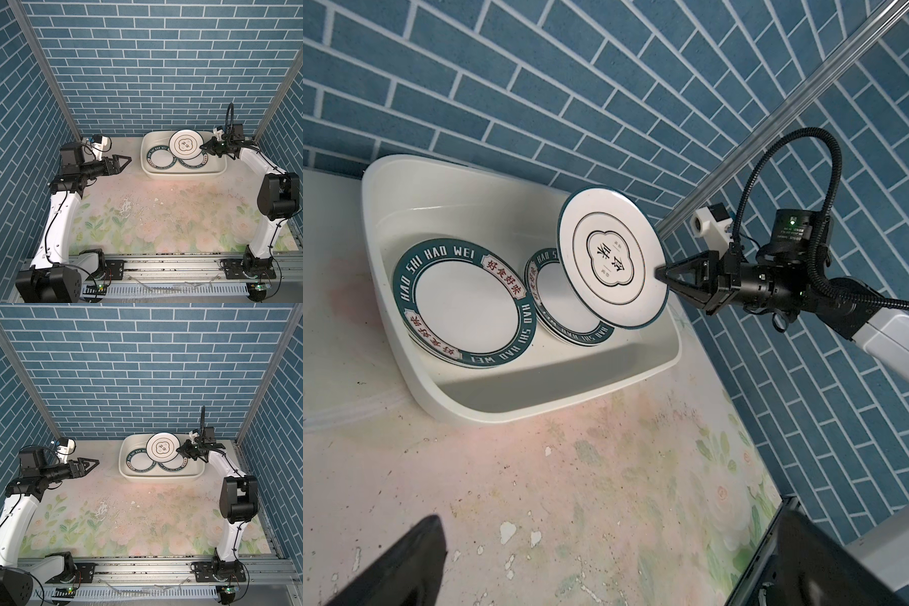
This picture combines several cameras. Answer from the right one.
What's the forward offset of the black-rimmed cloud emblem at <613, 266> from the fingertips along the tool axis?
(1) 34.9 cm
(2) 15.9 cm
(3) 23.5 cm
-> 1
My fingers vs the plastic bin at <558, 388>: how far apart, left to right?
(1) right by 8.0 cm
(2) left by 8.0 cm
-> 2
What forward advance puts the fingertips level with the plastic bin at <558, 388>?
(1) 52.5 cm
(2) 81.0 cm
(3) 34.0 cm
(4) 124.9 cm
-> 3
